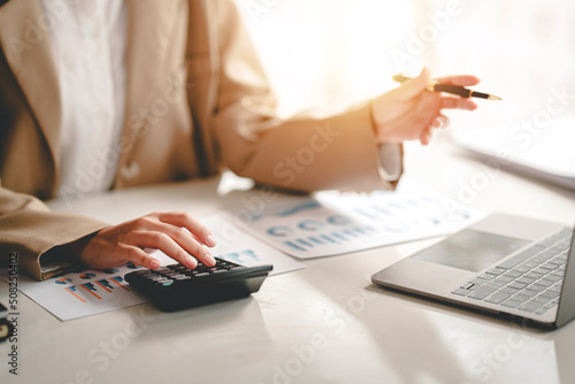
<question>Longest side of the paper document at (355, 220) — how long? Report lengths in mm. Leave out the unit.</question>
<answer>294</answer>
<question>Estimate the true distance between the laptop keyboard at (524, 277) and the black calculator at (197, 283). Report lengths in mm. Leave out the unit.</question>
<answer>339</answer>
